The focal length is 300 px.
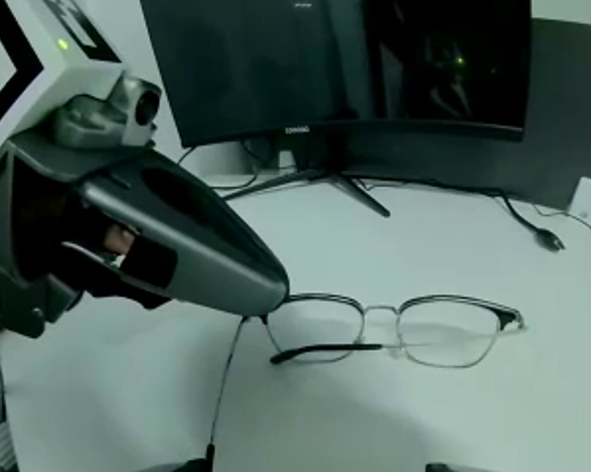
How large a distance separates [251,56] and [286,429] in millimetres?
518

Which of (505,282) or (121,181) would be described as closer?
(121,181)

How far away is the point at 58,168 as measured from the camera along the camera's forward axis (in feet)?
0.328

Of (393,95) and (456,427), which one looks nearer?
(456,427)

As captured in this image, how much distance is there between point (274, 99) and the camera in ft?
1.584

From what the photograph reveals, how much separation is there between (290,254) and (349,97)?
24.2 centimetres

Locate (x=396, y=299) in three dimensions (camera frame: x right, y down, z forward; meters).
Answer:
(0.083, 0.050, 0.231)

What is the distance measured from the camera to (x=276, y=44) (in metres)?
0.437

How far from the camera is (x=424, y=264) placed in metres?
0.275

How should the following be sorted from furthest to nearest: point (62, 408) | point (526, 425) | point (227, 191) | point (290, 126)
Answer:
point (227, 191)
point (290, 126)
point (62, 408)
point (526, 425)

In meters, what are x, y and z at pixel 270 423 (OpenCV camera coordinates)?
(-0.015, 0.104, 0.145)

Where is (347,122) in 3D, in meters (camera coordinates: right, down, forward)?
(0.072, -0.164, 0.432)

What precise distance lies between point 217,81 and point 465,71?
399 millimetres

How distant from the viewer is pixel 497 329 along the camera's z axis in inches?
7.09

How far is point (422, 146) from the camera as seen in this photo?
1.557 feet

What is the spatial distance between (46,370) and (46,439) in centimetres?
9.3

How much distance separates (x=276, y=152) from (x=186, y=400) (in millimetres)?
548

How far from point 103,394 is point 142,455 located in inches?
2.99

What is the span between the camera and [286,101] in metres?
0.473

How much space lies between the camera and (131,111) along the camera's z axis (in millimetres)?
139

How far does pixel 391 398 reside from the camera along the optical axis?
0.480 feet

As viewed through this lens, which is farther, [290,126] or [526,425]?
[290,126]

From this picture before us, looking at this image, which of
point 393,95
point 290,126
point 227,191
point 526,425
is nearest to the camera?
point 526,425
